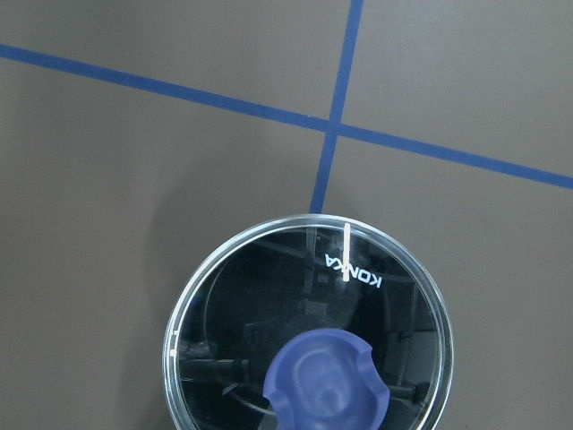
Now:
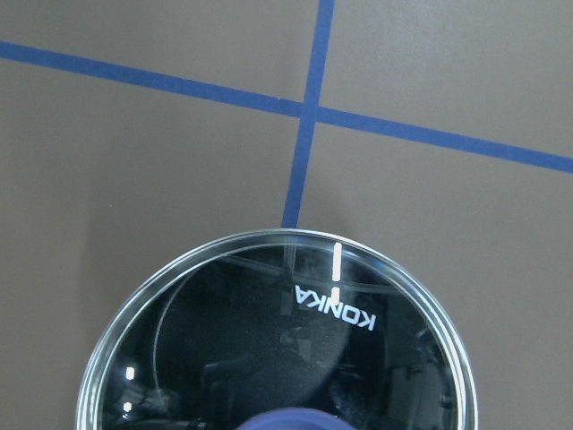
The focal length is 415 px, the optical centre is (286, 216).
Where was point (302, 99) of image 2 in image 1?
[327, 117]
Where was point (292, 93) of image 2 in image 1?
[320, 112]
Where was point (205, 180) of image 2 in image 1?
[249, 179]
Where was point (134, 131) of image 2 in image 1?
[195, 138]
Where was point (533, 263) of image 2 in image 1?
[509, 254]
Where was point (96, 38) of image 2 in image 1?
[168, 64]
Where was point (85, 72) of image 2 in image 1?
[158, 91]
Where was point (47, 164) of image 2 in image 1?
[125, 162]
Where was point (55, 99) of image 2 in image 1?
[134, 112]
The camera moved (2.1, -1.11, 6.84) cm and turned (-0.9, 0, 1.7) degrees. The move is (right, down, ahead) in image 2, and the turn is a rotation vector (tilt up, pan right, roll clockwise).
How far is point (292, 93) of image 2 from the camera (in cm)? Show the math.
Match in image 1: (320, 112)
Lens distortion: small
Corrected for the turn = (320, 112) rotated by (0.9, 0, -1.7) degrees = (317, 104)
Shift in x = 317 - 292 = 25 px
Pixels from centre = 317 - 286 = 31 px
Depth = (focal length · move right - pixels from centre · move ahead) / shift = (415 · 2.1 - 31 · 6.84) / 25 = (871.5 - 212.04) / 25 = 659.46 / 25 = 26.4 cm
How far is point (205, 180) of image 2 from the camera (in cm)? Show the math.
Match in image 1: (249, 179)
Lens distortion: small
Corrected for the turn = (249, 179) rotated by (0.9, 0, -1.7) degrees = (248, 174)
Shift in x = 248 - 205 = 43 px
Pixels from centre = 248 - 286 = -38 px
Depth = (focal length · move right - pixels from centre · move ahead) / shift = (415 · 2.1 - (-38) · 6.84) / 43 = (871.5 - (-259.92)) / 43 = 1131.42 / 43 = 26.3 cm
